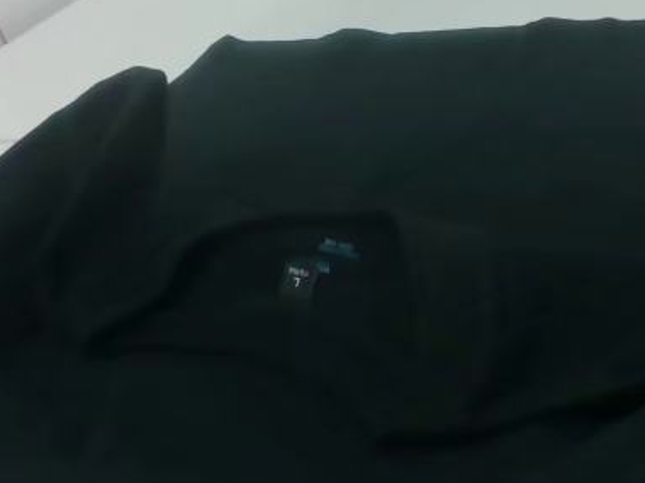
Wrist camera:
### depth from camera for the spot at pixel (308,5)
(in inches) Digits only.
30.1

### Which object, the spot at pixel (479,409) or the spot at pixel (11,441), has more distance to the camera?
spot at pixel (11,441)

### Depth estimate for the collar at pixel (301,272), please. (in inches) Digits only.
16.6

### please estimate depth for the spot at pixel (391,155)
(in inches) Digits only.
18.5

### Tell me: the spot at pixel (372,131) or the spot at pixel (245,378), which is nearer the camera?
spot at pixel (245,378)

